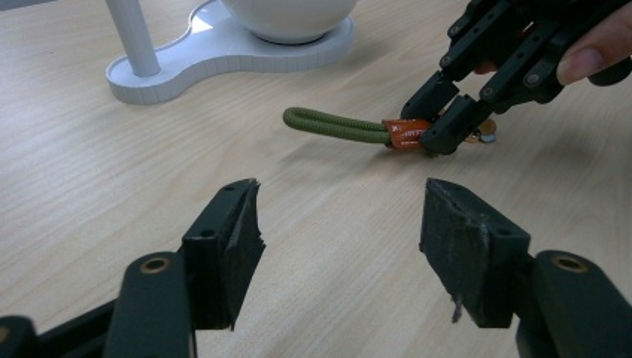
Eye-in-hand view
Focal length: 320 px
Which one is less deep in the scene, point (272, 339) or point (333, 109)?
=> point (272, 339)
Tell me if point (269, 282) is nearer to the camera than 70 millimetres.
=> nope
how far past point (553, 252) is point (103, 72), depth-wise
=> approx. 206 millimetres
From the camera, how far is point (522, 179)?
=> approx. 218 millimetres
Tell me the distance between the camera and point (433, 215).
=> approx. 96 millimetres
